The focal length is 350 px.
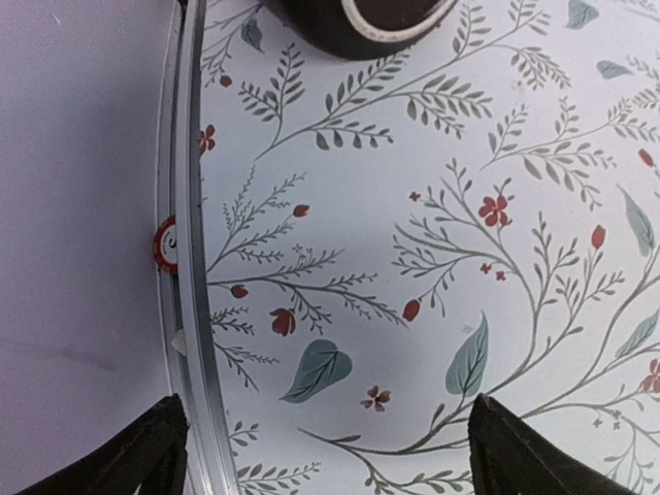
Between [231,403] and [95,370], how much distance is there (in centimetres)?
8.2

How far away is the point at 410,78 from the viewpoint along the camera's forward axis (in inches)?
5.76

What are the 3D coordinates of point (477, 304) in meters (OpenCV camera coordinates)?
(0.057, 0.024, 0.124)

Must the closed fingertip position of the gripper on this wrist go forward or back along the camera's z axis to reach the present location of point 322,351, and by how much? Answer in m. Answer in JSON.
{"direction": "forward", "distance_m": 0.043}

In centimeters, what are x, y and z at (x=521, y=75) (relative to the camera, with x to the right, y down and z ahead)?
(8.9, -7.7, 13.3)

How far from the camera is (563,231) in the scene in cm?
11.9

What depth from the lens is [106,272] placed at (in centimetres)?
17.7

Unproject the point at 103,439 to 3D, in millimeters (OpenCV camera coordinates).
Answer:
(-119, 105, 141)

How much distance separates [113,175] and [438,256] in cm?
19.5

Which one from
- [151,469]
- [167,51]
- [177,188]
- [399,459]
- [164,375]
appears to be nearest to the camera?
[151,469]

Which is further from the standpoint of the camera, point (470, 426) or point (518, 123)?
point (518, 123)

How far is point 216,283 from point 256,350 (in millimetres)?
36

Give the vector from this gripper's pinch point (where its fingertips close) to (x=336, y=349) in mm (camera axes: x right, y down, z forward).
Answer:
(3, -10, 42)

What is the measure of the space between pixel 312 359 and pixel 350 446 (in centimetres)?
4.0

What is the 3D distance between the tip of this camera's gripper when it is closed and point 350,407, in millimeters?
40

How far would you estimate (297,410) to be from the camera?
13.5 cm

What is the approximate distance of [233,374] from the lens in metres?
0.145

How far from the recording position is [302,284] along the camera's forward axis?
0.144 m

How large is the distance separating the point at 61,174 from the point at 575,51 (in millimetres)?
276

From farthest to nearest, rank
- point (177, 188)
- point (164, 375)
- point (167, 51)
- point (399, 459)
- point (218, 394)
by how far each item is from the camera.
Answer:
point (167, 51)
point (164, 375)
point (177, 188)
point (218, 394)
point (399, 459)

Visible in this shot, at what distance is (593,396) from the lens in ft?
0.342

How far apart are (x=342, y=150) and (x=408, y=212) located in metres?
0.040

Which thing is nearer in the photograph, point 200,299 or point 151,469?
point 151,469

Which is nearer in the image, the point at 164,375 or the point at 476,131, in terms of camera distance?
the point at 476,131

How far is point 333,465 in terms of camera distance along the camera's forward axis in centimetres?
12.7

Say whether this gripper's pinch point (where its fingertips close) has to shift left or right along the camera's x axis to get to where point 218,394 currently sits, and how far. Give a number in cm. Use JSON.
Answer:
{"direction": "left", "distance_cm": 5.1}

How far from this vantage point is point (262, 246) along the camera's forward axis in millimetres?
151
